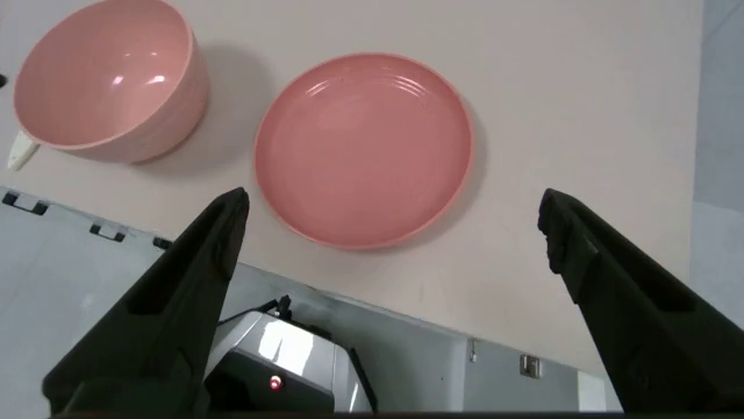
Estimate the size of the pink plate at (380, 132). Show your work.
True size ≈ 16.8 cm
Edges: (288, 225), (437, 76)
Size in the image = √((437 - 288)² + (225 - 76)²) = 211 px
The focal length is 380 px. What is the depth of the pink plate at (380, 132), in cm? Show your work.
Distance = focal length × true size / size in the image = 380 × 16.8 / 211 = 30.3 cm
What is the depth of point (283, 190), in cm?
30.4
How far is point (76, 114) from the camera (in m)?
0.328
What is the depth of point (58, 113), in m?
0.315
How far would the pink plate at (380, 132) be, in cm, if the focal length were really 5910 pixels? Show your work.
Distance = focal length × true size / size in the image = 5910 × 16.8 / 211 = 470.6 cm
